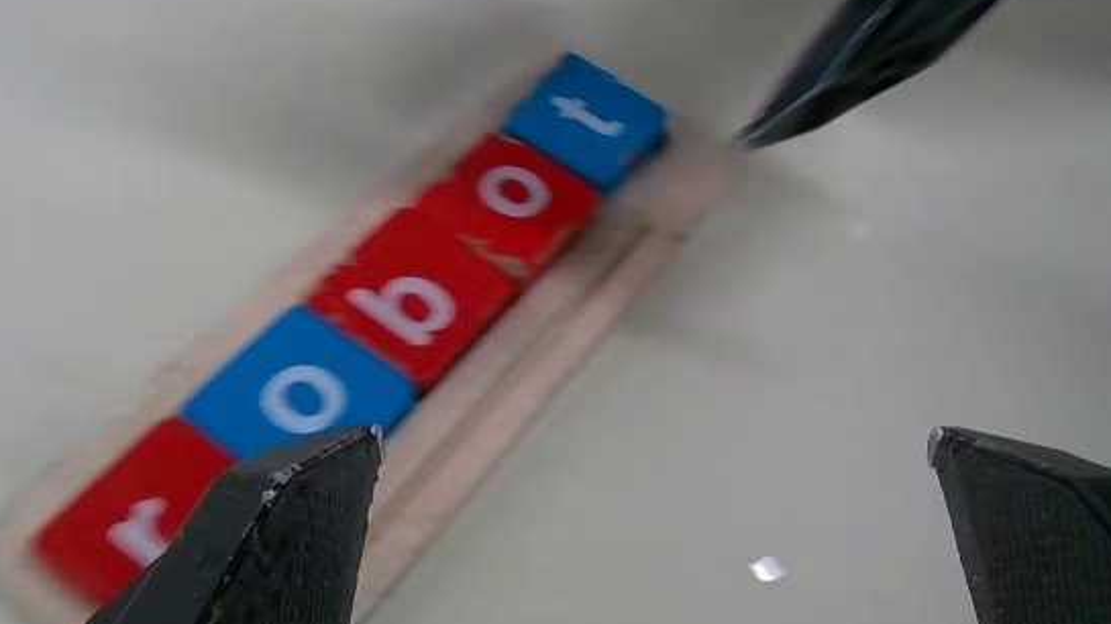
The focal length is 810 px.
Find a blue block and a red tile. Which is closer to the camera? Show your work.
Blue block: at (592, 123), depth ≈ 20.1 cm
Red tile: at (125, 516), depth ≈ 14.2 cm
Depths: 14.2 < 20.1
Closer to the camera: red tile
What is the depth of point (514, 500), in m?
0.158
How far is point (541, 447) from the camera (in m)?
0.165
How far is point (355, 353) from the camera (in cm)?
16.2
